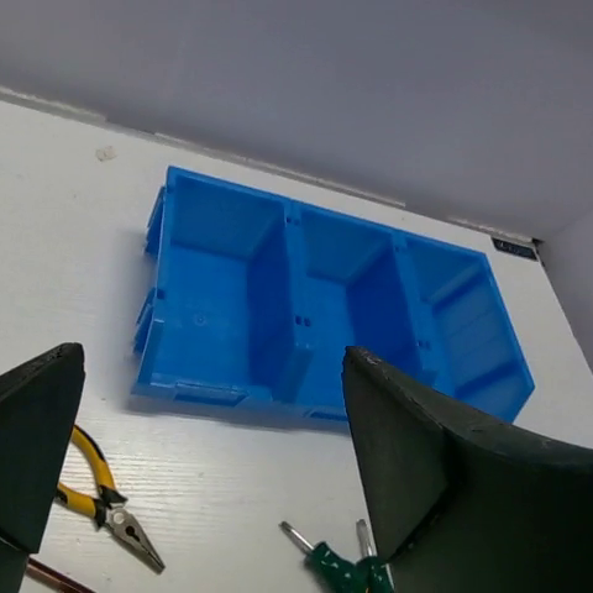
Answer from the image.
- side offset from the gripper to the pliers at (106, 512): left 10.4 cm
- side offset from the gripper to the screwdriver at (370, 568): right 14.7 cm
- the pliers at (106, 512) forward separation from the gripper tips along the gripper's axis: 4.5 cm
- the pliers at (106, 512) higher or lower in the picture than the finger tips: lower
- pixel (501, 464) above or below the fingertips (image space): below
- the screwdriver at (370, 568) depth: 48.0 cm
